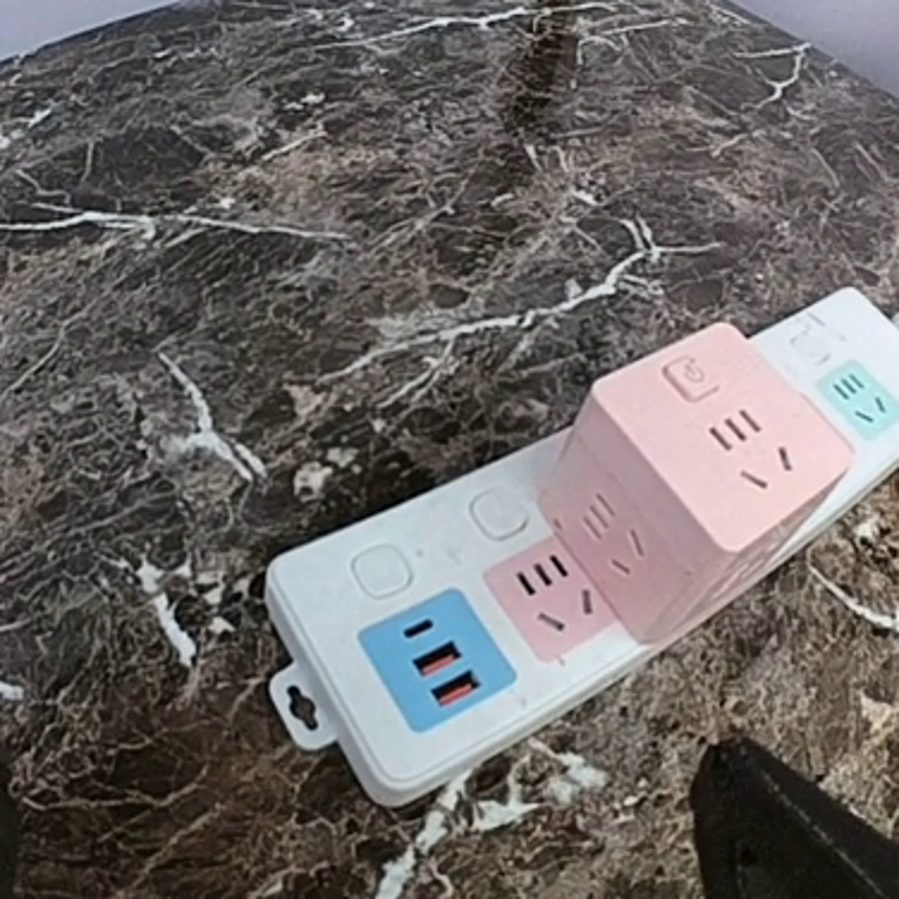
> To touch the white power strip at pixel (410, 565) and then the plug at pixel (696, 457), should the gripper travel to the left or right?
right
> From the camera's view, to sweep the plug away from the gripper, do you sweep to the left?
no
